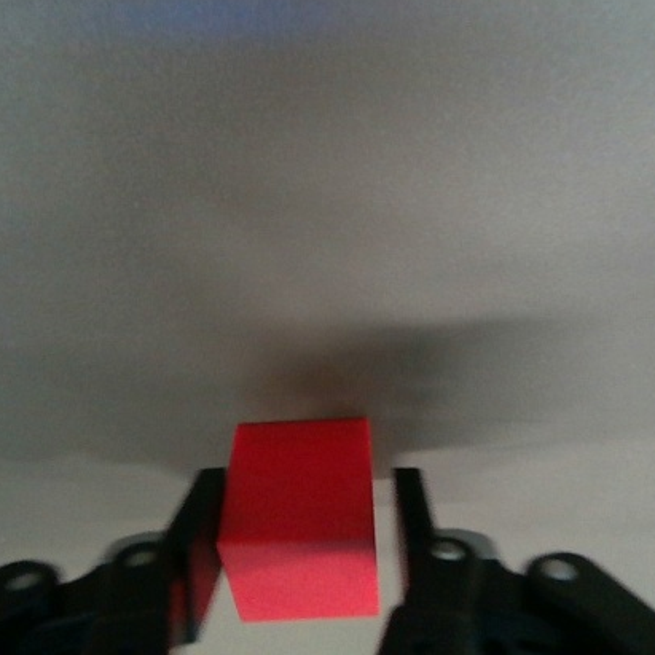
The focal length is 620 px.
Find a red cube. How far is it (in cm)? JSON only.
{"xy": [302, 537], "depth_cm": 13.5}
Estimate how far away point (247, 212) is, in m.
0.124
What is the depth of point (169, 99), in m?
0.111
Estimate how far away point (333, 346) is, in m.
0.146
